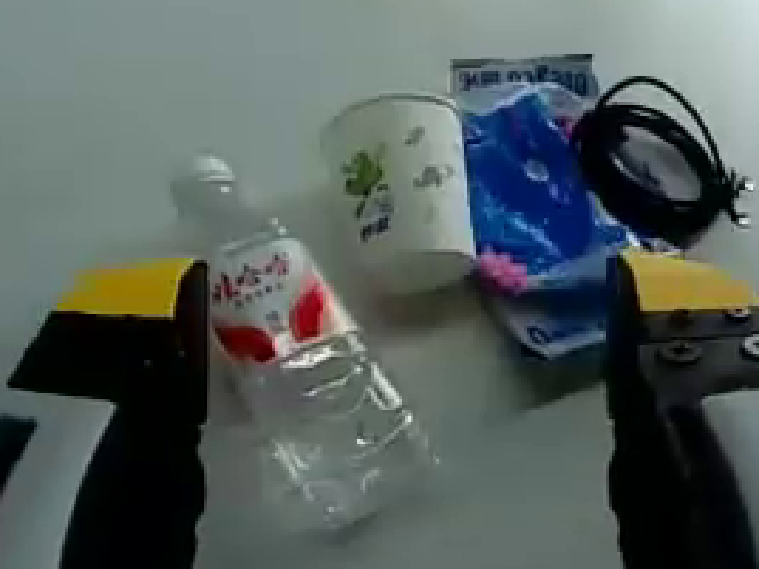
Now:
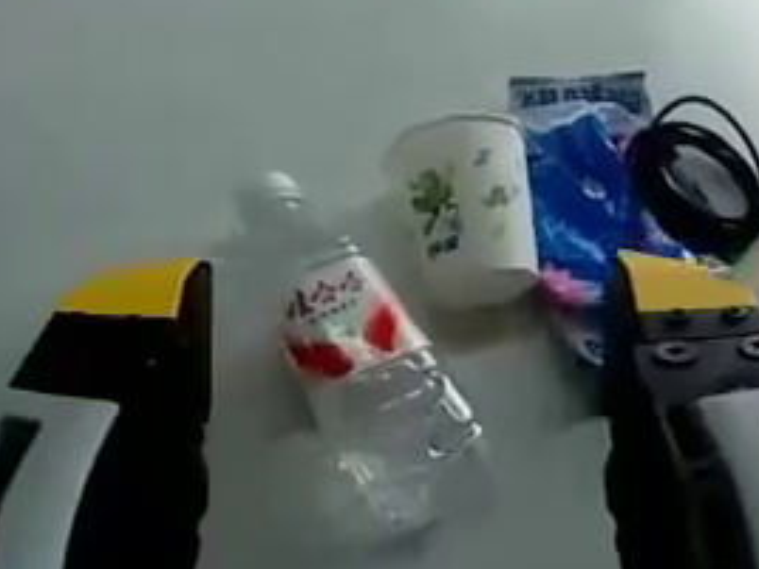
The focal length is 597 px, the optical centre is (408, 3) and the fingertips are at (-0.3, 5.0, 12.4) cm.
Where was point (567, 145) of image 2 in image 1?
[509, 127]
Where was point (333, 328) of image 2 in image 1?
[258, 312]
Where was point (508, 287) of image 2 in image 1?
[444, 271]
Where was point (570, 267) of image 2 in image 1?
[510, 251]
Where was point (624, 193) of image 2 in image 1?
[569, 176]
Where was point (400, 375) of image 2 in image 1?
[330, 361]
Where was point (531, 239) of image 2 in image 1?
[466, 221]
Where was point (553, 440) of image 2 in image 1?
[500, 429]
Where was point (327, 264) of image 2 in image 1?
[253, 247]
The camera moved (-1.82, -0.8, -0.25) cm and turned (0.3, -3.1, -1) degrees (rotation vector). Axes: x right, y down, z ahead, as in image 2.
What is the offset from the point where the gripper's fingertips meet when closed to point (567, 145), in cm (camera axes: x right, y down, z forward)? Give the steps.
Same point in image 1: (509, 127)
Lens distortion: too large to triangulate
Depth by eye ≈ 31.6 cm
Right of the camera ≈ 8.8 cm
Down from the camera ≈ 7.9 cm
From the fingertips = (right, down, depth) - fingertips = (8.8, 7.9, 31.6) - (-0.3, 5.0, 12.4) = (9.1, 2.9, 19.2) cm
Between the fingers? no
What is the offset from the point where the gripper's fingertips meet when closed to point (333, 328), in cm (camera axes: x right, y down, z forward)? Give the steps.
Same point in image 1: (258, 312)
Lens distortion: too large to triangulate
Depth by eye ≈ 19.8 cm
Right of the camera ≈ -2.8 cm
Down from the camera ≈ 12.1 cm
From the fingertips = (right, down, depth) - fingertips = (-2.8, 12.1, 19.8) - (-0.3, 5.0, 12.4) = (-2.5, 7.1, 7.4) cm
Between the fingers? no
